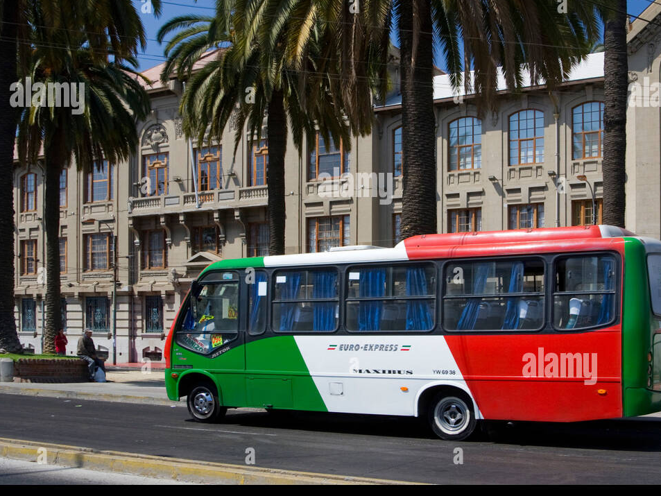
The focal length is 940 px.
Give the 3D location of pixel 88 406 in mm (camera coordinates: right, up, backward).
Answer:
(-5452, -3559, -21459)

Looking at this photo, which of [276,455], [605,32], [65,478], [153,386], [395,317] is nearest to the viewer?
[65,478]

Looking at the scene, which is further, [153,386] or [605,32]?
[153,386]

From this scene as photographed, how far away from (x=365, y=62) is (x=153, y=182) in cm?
3176

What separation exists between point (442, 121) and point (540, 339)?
1103 inches

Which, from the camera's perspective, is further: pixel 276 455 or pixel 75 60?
pixel 75 60

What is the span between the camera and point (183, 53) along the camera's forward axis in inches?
1150

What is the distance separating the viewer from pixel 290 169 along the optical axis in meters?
44.8

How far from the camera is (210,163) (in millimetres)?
47190

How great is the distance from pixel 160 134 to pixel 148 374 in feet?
51.9

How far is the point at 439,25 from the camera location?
20938 mm

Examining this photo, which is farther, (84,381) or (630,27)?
(630,27)

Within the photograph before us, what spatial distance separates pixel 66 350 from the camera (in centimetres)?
5298

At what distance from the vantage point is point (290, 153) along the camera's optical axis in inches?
1765

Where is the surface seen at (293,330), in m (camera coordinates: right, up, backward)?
(-0.64, -1.45, -16.56)

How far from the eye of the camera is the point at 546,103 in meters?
38.3

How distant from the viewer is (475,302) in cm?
1461

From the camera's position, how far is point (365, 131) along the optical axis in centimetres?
2213

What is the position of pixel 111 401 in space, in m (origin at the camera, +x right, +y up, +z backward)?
(-5.37, -3.75, -23.31)

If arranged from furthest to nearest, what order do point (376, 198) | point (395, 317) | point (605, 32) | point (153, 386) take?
point (376, 198)
point (153, 386)
point (605, 32)
point (395, 317)

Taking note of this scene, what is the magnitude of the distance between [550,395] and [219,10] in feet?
41.9

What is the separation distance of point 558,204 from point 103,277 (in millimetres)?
25885

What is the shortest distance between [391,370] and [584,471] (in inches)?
176
